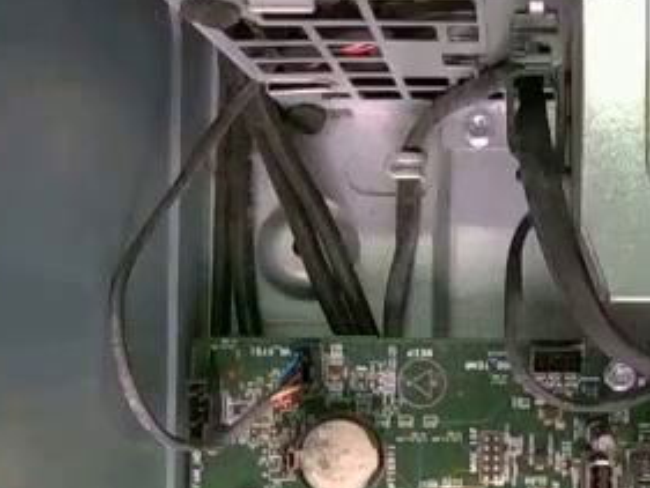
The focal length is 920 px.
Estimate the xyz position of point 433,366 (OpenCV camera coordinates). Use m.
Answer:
(0.028, 0.031, 0.231)

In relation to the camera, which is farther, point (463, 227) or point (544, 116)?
point (463, 227)

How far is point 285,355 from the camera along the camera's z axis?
0.782 ft

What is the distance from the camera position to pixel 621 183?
14.5 centimetres

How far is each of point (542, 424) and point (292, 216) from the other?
0.085 metres

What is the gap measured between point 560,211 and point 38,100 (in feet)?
0.313

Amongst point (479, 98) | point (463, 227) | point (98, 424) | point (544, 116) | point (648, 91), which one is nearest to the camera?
point (648, 91)

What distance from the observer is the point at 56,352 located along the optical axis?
0.596ft

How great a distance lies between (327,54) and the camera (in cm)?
20.2

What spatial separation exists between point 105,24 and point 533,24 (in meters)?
0.090

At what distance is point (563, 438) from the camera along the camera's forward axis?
224 mm

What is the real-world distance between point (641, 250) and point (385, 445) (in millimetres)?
108

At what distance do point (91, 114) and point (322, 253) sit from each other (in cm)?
7.6

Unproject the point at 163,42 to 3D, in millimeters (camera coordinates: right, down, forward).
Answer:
(-38, -48, 232)

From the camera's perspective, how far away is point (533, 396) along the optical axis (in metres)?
0.225

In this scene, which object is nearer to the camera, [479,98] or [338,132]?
[479,98]

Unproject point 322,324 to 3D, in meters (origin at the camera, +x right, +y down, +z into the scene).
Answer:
(0.000, 0.022, 0.253)

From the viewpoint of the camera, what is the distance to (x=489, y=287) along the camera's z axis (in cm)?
24.3

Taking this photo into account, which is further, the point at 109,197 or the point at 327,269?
the point at 327,269

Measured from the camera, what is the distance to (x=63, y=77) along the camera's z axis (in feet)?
0.610

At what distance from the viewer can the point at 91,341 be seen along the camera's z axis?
19.6 cm

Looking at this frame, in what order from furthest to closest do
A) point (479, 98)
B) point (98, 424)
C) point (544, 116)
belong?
point (479, 98) → point (98, 424) → point (544, 116)
